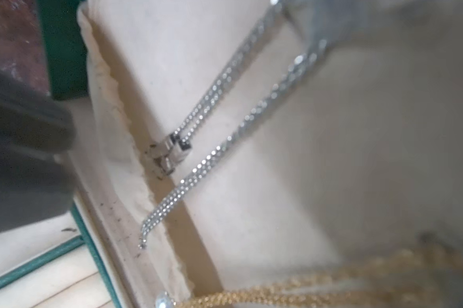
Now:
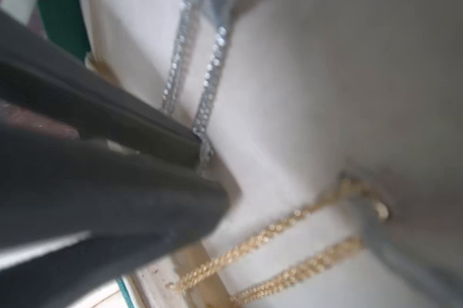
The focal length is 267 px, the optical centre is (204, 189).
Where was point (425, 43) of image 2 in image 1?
out of view
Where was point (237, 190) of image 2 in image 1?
moved
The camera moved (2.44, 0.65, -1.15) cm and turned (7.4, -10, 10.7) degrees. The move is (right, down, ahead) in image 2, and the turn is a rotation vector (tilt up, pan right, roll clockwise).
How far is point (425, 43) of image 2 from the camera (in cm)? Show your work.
Match in image 1: out of view, so can't triangulate
Estimated depth ≈ 3.3 cm
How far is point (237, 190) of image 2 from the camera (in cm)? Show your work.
Match in image 1: it moved, so can't triangulate
Estimated depth ≈ 7.3 cm
